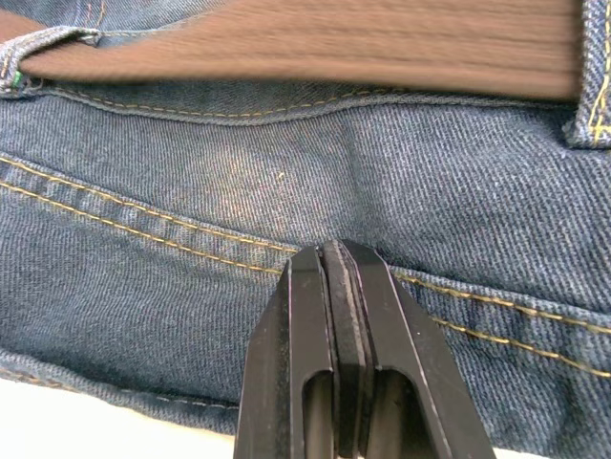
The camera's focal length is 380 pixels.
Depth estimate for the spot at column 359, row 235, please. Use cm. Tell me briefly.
Measured from the camera, the spot at column 359, row 235 is 9.9 centimeters away.

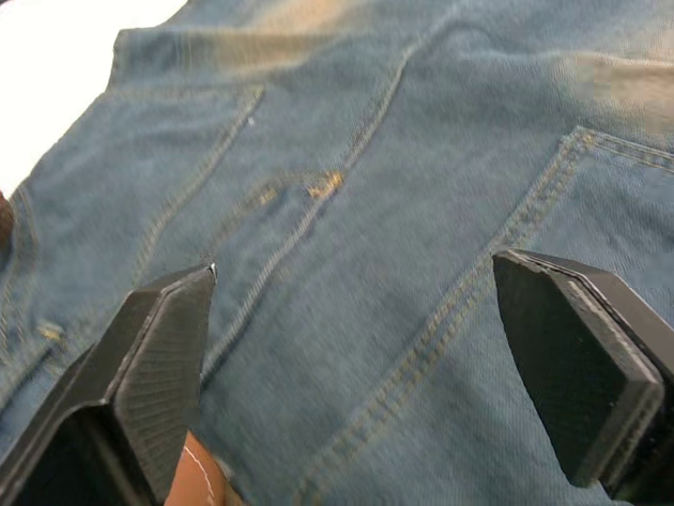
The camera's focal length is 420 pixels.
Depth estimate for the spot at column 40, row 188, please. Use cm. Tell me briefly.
Measured from the camera, the spot at column 40, row 188 is 27.5 centimeters away.

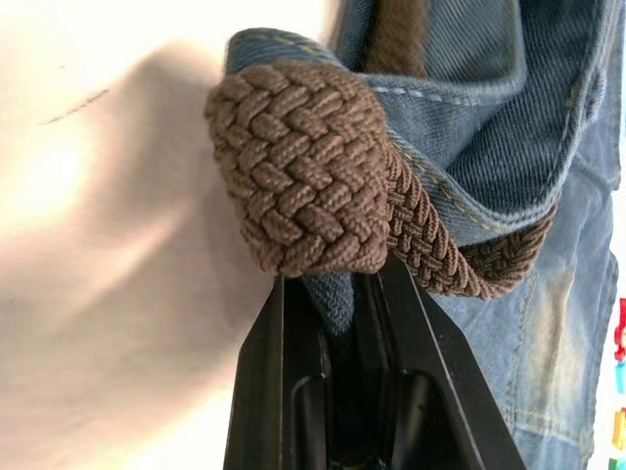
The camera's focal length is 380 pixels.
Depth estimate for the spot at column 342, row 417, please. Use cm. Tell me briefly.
Measured from the camera, the spot at column 342, row 417 is 6.4 centimeters away.

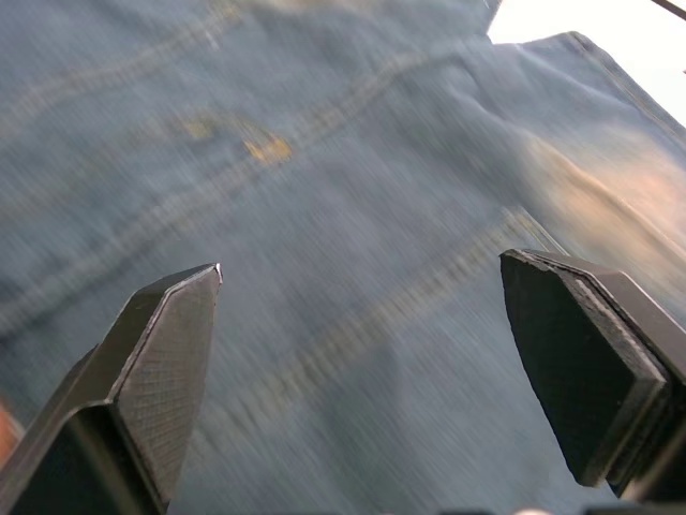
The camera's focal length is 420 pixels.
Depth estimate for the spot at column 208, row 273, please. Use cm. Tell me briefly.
Measured from the camera, the spot at column 208, row 273 is 9.9 centimeters away.

